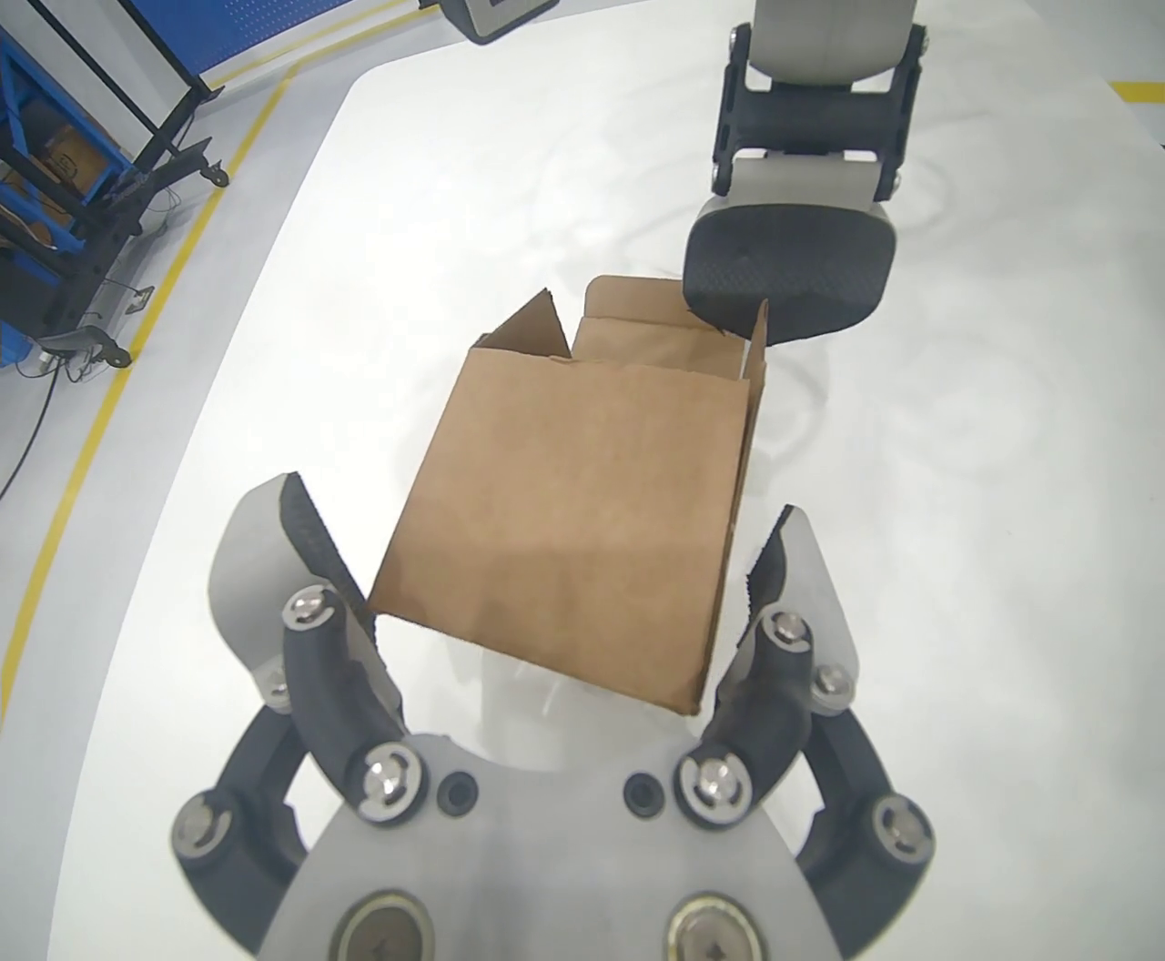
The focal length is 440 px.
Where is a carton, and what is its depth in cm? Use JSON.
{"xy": [584, 492], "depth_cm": 10.3}
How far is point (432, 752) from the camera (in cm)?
6.2
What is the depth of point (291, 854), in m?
0.064
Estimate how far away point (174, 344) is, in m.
1.424
